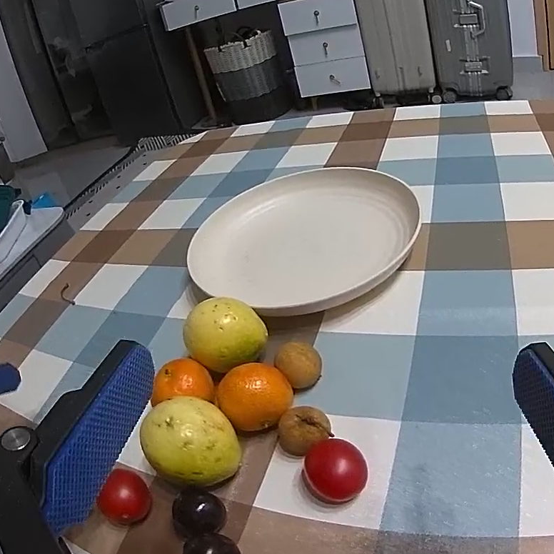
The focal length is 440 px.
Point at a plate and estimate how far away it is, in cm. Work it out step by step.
Pixel: (303, 241)
Edges: (191, 276), (419, 209)
Size in pixels = √((419 − 191)² + (276 − 209)²) = 238 px
Physical size ≈ 19.2 cm
Depth = focal length × physical size / size in pixels = 440 × 19.2 / 238 = 35.5 cm
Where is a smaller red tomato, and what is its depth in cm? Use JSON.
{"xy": [124, 499], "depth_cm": 17.5}
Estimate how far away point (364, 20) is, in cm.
174.9
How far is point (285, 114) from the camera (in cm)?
214.3
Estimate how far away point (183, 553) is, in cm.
15.1
